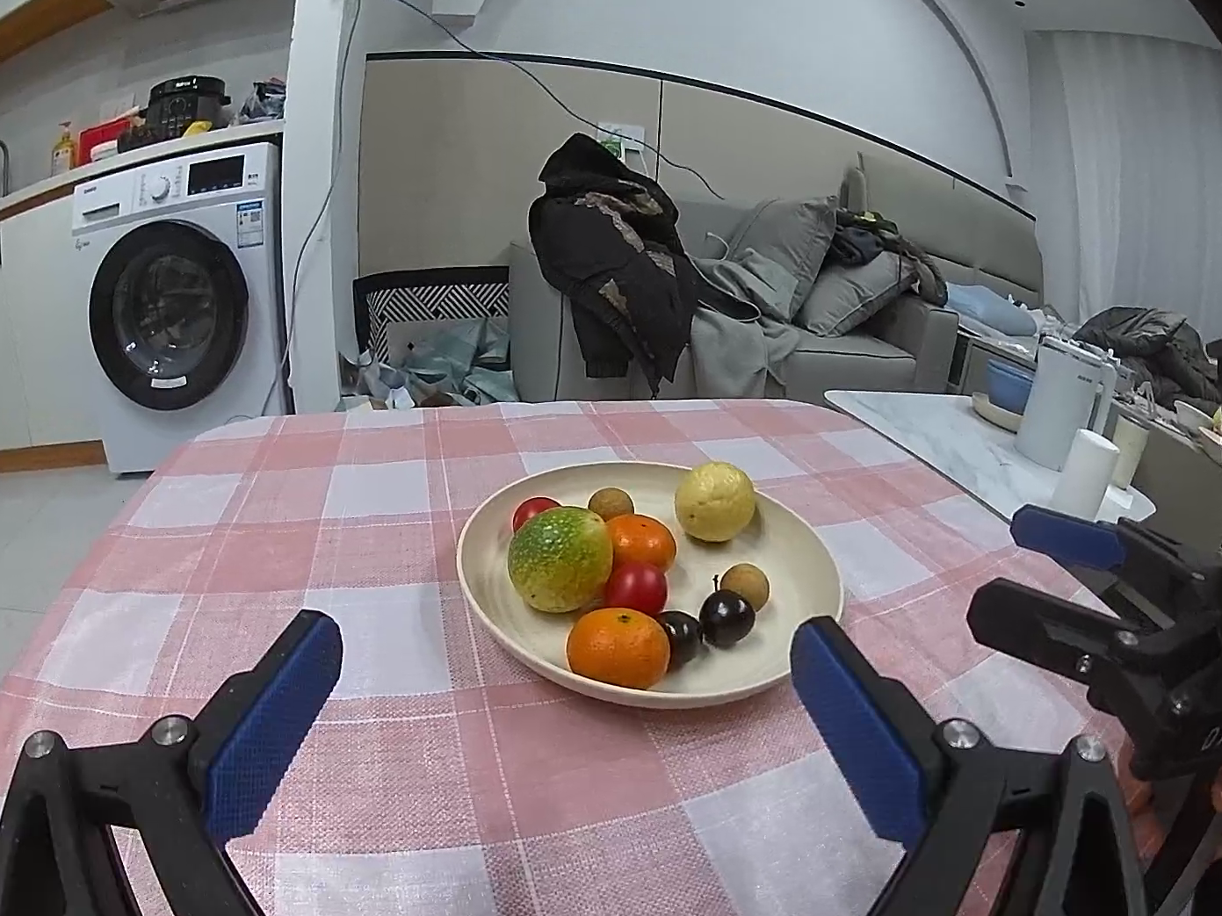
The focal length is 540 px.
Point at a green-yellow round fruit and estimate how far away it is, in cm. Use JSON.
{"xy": [562, 552], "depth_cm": 23.0}
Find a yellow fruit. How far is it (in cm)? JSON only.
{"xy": [713, 505], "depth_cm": 28.9}
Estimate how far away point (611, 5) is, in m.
1.411
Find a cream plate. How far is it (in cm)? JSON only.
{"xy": [782, 544], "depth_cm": 29.8}
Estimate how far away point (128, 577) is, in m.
0.237
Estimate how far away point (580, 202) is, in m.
1.091
